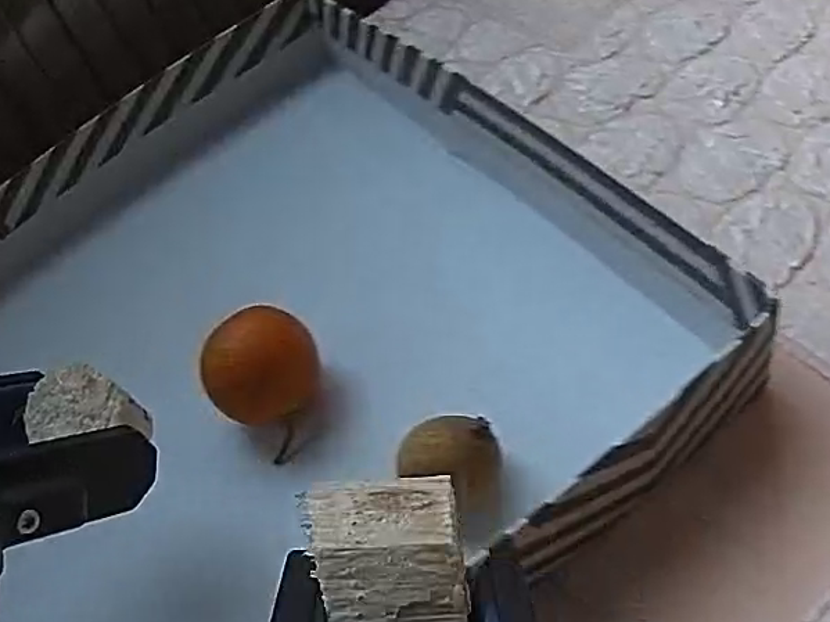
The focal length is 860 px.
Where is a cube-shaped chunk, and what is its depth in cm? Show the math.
Location: (390, 575)
Opposite edges: (323, 597), (465, 572)
Apparent size = √((465 − 323)² + (597 − 572)²) = 144 px
Physical size ≈ 1.9 cm
Depth = focal length × physical size / apparent size = 860 × 1.9 / 144 = 11.3 cm
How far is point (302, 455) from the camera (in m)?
0.232
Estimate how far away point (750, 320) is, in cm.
19.2
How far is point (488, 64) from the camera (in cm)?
30.9
